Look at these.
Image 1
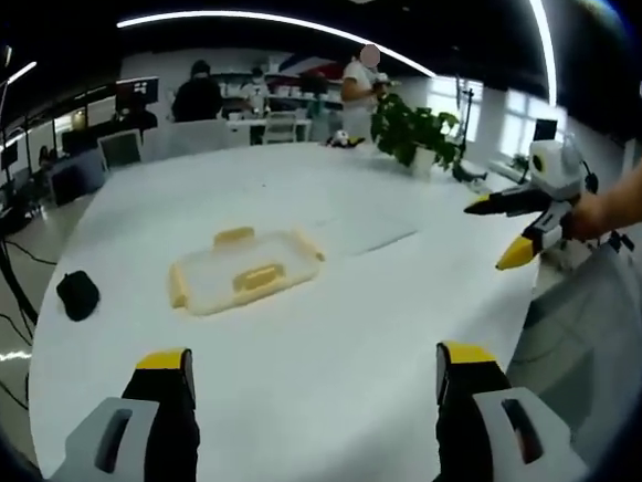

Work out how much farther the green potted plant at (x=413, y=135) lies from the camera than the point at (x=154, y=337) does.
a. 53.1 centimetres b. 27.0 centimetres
a.
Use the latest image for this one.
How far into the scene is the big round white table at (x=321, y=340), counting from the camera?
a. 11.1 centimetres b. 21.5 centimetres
b.
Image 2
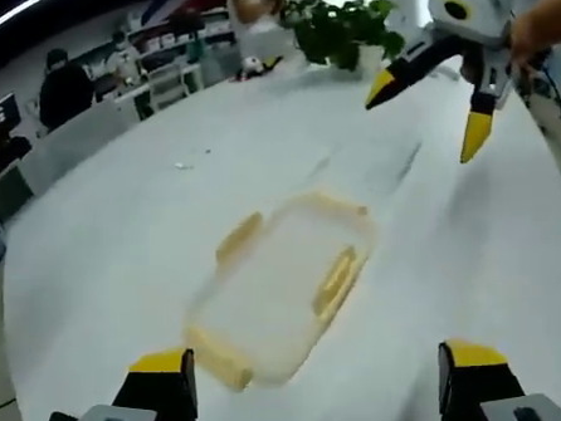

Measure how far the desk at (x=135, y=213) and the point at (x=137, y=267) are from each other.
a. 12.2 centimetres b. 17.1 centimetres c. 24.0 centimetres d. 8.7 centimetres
a.
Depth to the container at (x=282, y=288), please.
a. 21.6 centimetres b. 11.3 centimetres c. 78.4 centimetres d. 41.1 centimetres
a.
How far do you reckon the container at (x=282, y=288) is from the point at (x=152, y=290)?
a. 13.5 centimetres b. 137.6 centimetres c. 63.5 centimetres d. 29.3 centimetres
a.
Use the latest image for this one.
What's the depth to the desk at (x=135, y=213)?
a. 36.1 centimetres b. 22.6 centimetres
a.
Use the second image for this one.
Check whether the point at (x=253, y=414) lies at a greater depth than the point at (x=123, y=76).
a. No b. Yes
a.
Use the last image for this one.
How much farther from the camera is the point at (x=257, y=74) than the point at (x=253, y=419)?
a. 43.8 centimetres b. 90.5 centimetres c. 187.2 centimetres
b.
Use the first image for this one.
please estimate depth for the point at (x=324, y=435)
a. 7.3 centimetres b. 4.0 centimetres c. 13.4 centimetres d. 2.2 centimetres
c.
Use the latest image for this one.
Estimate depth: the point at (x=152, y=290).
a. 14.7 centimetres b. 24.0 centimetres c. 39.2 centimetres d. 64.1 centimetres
b.
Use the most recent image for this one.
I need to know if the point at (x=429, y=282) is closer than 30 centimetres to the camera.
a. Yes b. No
a.
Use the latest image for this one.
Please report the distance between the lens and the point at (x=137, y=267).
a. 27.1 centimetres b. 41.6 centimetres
a.
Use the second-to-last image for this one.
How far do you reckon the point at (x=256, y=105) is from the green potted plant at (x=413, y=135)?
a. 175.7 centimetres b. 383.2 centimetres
b.
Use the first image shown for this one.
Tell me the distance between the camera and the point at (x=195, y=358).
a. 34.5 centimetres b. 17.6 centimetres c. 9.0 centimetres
b.
